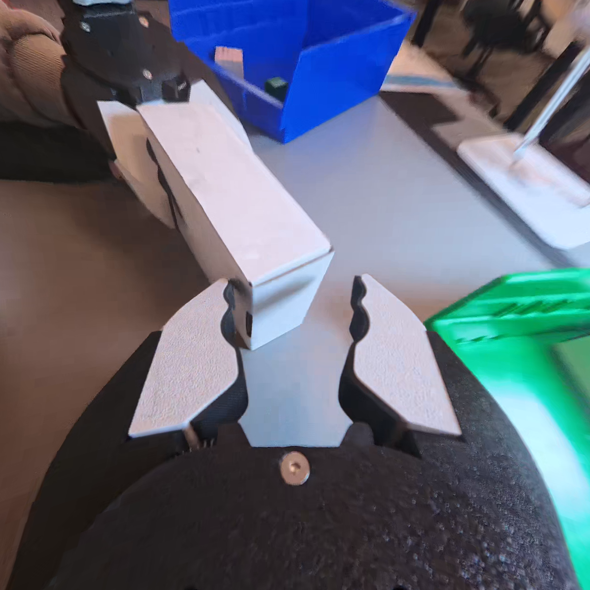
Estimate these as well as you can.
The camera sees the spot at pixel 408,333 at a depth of 8.9 centimeters.
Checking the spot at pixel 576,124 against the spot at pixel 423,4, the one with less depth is the spot at pixel 576,124.
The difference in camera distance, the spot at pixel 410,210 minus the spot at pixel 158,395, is 25.1 centimeters.
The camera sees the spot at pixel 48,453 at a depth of 15.8 centimeters.
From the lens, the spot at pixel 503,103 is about 228.0 centimeters away.
